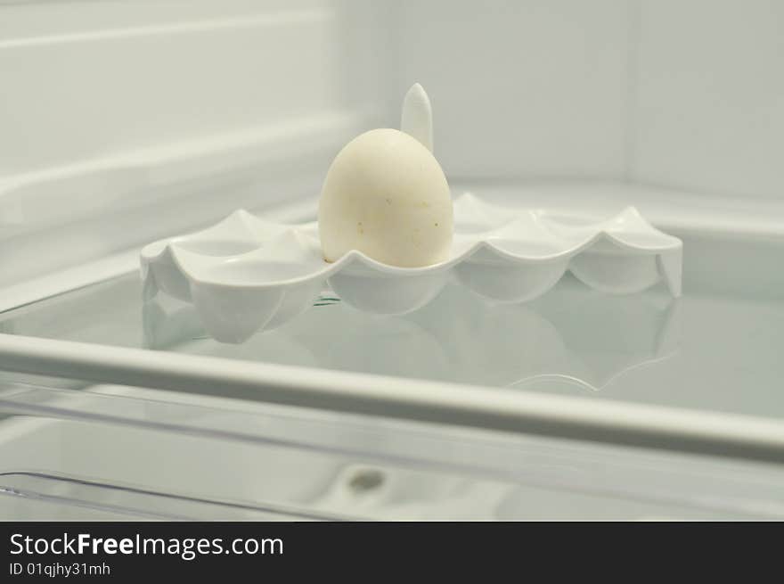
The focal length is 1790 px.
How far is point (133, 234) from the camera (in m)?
0.750
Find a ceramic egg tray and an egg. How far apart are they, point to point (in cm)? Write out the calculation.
Ceramic egg tray: at (480, 260), depth ≈ 60.1 cm
Egg: at (386, 201), depth ≈ 57.5 cm
Offset across the image ≈ 3.7 cm
Depth offset = 60.1 - 57.5 = 2.6 cm
Total distance = sqrt(offset across the image^2 + depth offset^2) = sqrt(3.7^2 + 2.6^2) = 4.5 cm
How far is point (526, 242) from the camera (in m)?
0.629
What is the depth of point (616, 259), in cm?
62.1
